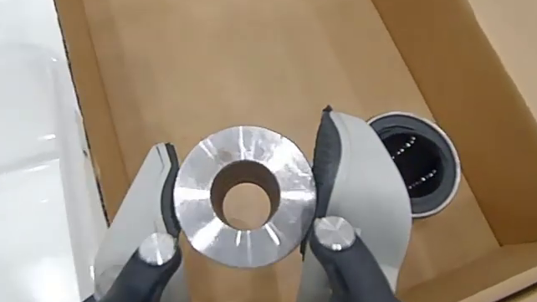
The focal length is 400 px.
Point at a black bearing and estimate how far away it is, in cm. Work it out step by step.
Location: (416, 173)
Opposite edges: (400, 112), (446, 207)
Apparent size = sqrt((446 - 400)**2 + (207 - 112)**2) = 106 px
Actual size ~ 4.9 cm
Distance from the camera = focal length * actual size / apparent size = 400 * 4.9 / 106 = 18.5 cm
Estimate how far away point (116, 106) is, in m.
0.257
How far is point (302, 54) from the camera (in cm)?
27.9
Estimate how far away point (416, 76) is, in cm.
27.6
